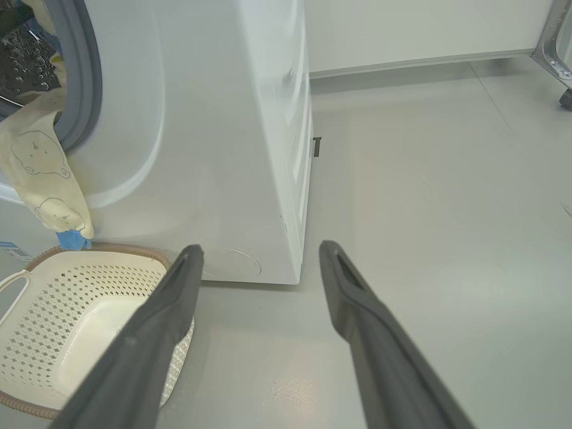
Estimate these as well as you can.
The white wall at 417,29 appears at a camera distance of 31.5 inches.
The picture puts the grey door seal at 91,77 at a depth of 10.6 inches.
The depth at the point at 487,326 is 17.4 inches.
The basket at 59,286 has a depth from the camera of 19.2 inches.
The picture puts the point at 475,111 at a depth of 32.0 inches.
